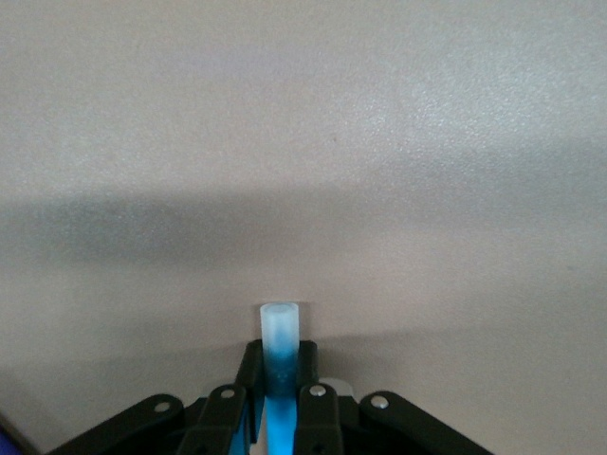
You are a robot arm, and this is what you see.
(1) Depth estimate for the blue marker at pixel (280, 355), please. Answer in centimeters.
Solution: 14.3cm
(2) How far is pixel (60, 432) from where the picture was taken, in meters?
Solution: 0.163m
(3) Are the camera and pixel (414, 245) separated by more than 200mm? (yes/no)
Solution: no
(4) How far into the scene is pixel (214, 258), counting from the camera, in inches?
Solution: 5.9in
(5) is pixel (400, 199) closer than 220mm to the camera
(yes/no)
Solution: yes
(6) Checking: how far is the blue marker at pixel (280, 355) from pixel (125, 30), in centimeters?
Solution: 13.8cm
